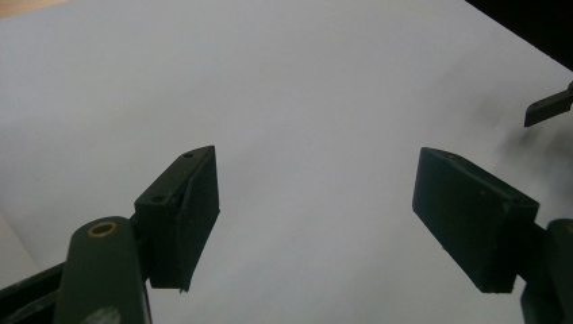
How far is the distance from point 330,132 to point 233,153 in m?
0.09

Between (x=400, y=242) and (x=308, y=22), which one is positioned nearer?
(x=400, y=242)

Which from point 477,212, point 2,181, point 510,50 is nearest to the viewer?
point 477,212

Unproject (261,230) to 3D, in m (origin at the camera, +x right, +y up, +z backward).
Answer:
(-0.018, -0.048, -0.208)

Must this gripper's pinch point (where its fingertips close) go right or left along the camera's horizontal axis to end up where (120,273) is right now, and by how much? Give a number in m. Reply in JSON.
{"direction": "left", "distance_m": 0.040}

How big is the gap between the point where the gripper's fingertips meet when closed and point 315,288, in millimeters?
120

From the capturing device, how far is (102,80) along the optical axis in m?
0.24

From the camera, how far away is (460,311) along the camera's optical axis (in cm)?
21.1

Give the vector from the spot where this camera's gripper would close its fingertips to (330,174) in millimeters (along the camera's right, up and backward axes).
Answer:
(26, -8, -131)

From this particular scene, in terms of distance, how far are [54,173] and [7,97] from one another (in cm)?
7.7

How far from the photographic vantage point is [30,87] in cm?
22.5

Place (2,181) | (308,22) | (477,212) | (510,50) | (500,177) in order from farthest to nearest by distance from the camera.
(510,50), (308,22), (500,177), (2,181), (477,212)

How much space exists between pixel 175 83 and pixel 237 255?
15.8cm

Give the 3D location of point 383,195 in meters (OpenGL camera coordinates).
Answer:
(0.080, -0.027, -0.245)

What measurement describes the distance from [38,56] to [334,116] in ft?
0.84

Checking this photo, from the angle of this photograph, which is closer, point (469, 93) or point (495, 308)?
point (495, 308)

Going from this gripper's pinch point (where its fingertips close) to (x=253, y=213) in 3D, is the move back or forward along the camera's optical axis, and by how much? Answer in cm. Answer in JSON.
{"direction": "forward", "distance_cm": 10.1}

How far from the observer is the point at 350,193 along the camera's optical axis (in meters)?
0.24

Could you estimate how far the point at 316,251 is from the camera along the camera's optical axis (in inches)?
8.25

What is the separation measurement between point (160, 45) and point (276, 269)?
0.741 ft

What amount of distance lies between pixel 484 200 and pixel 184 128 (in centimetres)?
21.2

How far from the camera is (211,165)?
92 mm

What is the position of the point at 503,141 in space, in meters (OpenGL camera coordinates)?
(0.231, 0.023, -0.311)

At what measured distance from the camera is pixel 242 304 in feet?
0.60

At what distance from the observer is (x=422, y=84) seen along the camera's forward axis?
32.7 centimetres

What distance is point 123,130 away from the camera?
0.22 m

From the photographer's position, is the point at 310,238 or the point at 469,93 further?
the point at 469,93
